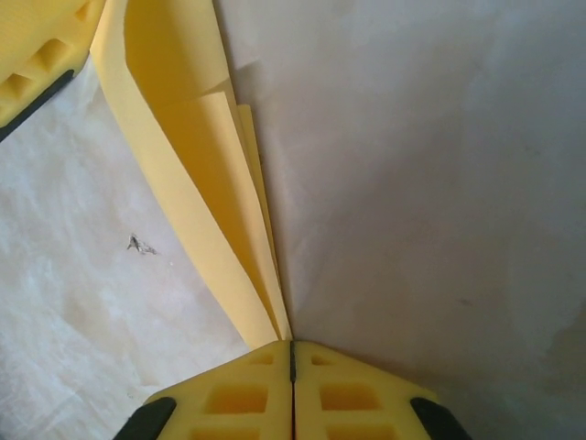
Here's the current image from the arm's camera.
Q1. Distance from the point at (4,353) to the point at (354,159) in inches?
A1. 12.4 inches.

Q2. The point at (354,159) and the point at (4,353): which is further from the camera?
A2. The point at (4,353).

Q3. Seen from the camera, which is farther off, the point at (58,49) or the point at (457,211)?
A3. The point at (58,49).

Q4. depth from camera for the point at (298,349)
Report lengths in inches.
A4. 3.3 inches.

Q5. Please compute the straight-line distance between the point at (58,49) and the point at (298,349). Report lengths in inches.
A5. 3.8 inches.

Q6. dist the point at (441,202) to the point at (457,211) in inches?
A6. 0.1 inches.

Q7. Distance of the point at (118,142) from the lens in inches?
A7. 4.2 inches.

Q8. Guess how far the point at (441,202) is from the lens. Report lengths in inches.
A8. 2.4 inches.

